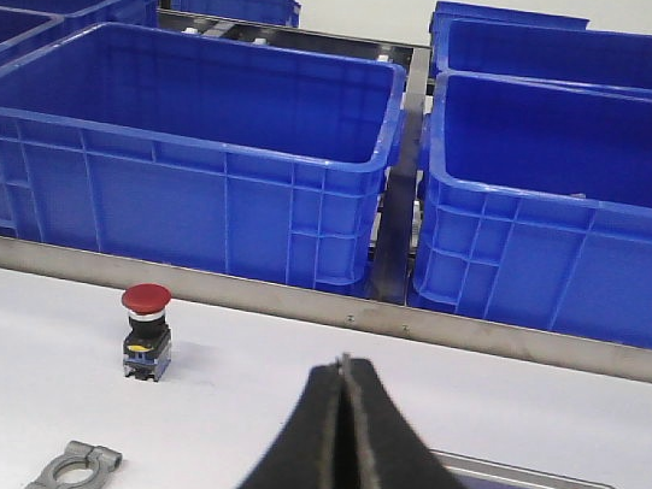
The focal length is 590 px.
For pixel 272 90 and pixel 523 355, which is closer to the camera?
pixel 523 355

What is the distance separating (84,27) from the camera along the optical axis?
0.853 meters

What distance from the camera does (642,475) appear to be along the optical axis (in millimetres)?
465

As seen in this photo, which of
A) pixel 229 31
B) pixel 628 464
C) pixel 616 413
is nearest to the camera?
pixel 628 464

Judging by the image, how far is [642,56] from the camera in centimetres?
96.7

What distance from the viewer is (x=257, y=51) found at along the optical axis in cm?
79.2

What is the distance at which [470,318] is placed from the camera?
58.0 centimetres

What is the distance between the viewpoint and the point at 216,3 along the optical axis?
2.040 metres

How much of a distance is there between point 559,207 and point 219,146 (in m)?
0.301

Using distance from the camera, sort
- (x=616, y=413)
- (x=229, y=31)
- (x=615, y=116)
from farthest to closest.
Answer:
(x=229, y=31) → (x=615, y=116) → (x=616, y=413)

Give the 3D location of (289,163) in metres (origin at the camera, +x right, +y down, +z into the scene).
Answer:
(-0.032, -0.073, 0.530)

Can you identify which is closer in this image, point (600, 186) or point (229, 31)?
point (600, 186)

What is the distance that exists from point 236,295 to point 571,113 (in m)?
0.476

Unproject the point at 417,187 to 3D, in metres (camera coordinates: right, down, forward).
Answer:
(0.123, -0.077, 0.793)

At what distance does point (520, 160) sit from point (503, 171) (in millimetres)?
26

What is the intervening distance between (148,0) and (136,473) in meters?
0.865

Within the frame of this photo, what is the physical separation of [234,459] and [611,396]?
0.347 metres

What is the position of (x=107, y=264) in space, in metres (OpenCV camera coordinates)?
(-0.229, 0.021, 0.628)

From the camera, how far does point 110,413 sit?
1.538 ft

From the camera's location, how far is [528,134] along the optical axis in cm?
77.3

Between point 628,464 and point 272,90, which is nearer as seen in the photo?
point 628,464

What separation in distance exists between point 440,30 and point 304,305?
0.593 m

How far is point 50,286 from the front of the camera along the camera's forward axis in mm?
625
